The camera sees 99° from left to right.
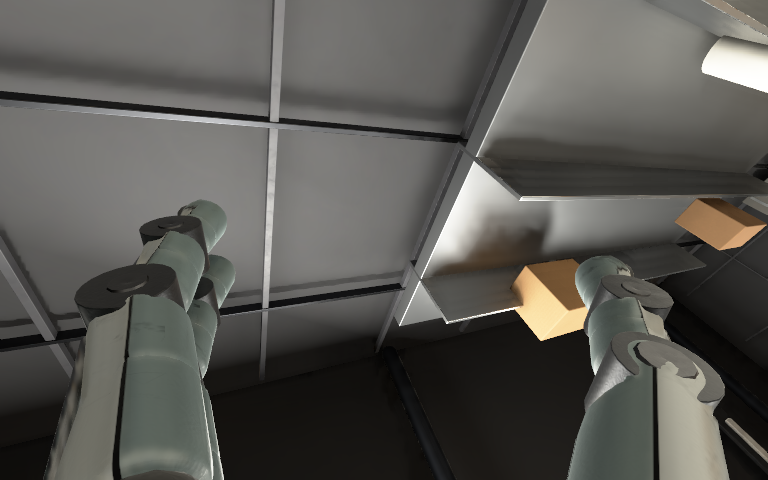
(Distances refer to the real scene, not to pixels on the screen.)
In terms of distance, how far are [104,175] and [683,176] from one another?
2.063 metres

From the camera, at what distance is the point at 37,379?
1279mm

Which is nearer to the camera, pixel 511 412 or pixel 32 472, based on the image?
pixel 32 472

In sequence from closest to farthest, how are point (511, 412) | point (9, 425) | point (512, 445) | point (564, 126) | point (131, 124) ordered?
point (131, 124), point (564, 126), point (9, 425), point (512, 445), point (511, 412)

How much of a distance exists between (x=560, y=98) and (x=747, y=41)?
1.709ft

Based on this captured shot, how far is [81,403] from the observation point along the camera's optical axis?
0.161 ft

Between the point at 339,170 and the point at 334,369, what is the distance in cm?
142.4

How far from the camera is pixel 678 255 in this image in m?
1.961

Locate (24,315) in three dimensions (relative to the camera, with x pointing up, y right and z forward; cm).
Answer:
(-24.7, -117.8, 108.5)

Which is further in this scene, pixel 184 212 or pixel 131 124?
pixel 131 124

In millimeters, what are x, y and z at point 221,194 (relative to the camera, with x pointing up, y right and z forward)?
(147, -526, 1072)

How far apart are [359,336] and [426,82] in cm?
146.2

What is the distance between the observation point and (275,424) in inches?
70.23

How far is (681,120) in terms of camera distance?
3.986 ft

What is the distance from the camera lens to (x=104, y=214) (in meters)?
0.974

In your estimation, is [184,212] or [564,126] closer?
[184,212]

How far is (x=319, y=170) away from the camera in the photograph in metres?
1.153

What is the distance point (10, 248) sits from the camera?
0.936m

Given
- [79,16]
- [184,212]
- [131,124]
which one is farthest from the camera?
[131,124]

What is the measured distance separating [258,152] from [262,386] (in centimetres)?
146.4

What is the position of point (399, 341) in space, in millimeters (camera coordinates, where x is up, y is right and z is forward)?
(-691, 106, 2257)

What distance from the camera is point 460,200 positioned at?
3.396 ft

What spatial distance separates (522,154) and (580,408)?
7.204ft
